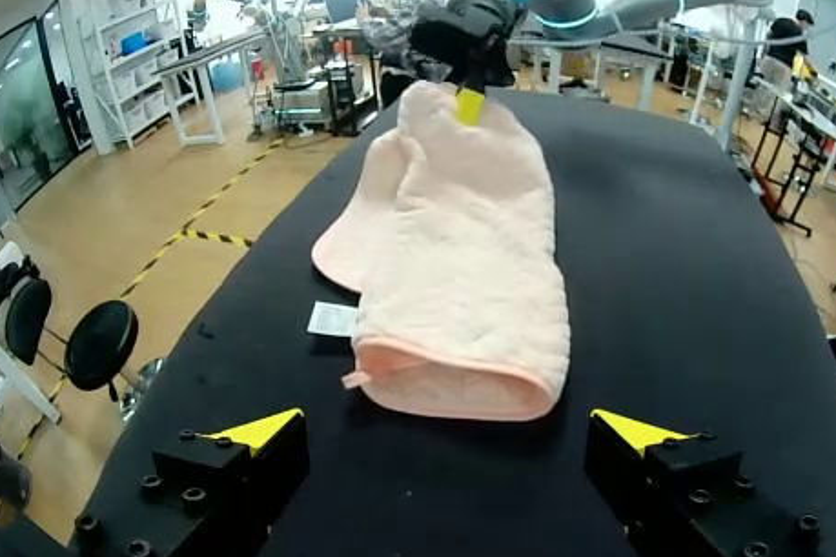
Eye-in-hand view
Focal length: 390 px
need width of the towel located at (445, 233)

The real width of the towel located at (445, 233) is roughly 222 mm.

